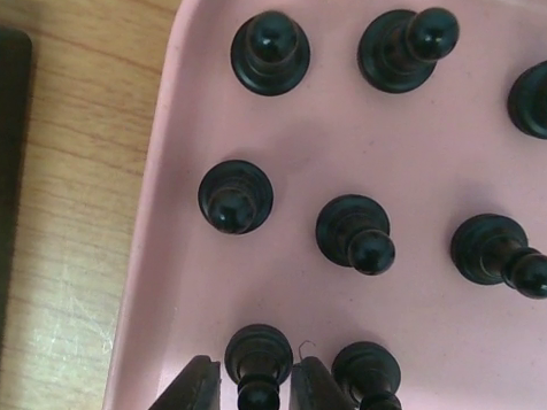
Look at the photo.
Question: What's the z-distance of point (x=500, y=37) from the camera? Spell it out.
Answer: nine centimetres

Question: If I'm looking through this camera, how far away is point (x=518, y=129)? Spell it out.
Answer: ten centimetres

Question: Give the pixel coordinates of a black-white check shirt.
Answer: no black-white check shirt in this image

Question: Report the depth value at the pink tray seen at (x=425, y=329). Spell it out.
Answer: ten centimetres

Question: Where in the image can you see a black pawn?
Answer: (x=257, y=350)

